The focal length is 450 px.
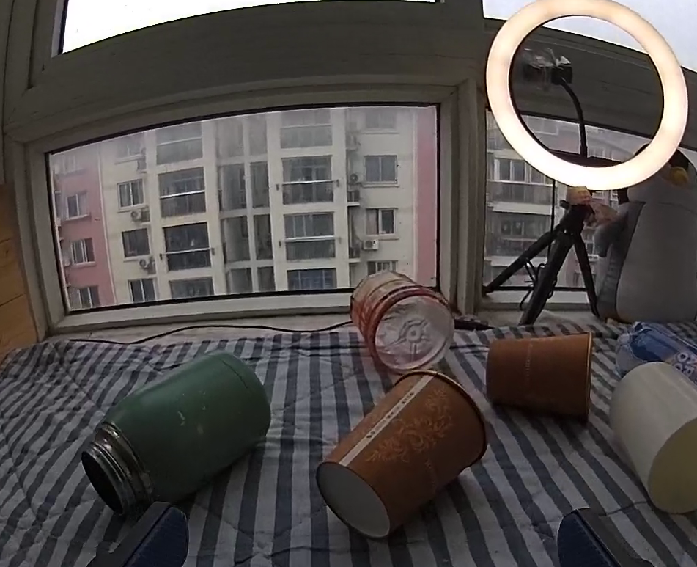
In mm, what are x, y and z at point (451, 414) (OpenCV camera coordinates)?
(58, 72, 239)

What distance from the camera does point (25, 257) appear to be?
0.61m

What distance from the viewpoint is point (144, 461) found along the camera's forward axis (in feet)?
0.73

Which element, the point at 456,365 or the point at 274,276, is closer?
the point at 456,365

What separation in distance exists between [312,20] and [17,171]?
1.670ft

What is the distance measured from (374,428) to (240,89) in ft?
1.72

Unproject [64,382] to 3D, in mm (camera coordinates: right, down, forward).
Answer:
(-323, 95, 429)

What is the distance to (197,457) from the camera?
24.8 centimetres

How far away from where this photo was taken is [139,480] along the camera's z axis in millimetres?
219

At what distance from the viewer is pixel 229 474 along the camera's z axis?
11.04 inches

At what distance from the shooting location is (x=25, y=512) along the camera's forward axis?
0.22 metres

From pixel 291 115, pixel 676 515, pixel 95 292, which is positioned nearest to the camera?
pixel 676 515

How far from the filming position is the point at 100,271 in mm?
694

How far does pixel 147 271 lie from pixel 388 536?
2.032 ft

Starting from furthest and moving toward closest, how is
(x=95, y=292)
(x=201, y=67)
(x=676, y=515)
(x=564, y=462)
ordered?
(x=95, y=292)
(x=201, y=67)
(x=564, y=462)
(x=676, y=515)

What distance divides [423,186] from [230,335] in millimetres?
352

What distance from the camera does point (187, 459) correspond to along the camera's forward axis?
24.3cm

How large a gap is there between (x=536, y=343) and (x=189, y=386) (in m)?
0.26

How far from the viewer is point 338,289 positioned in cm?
70.9

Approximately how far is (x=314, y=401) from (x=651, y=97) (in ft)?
2.19

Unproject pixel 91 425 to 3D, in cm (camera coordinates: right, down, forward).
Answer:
(-23.2, 11.4, 34.2)

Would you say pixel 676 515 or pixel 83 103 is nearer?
pixel 676 515

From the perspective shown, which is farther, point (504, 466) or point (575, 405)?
point (575, 405)
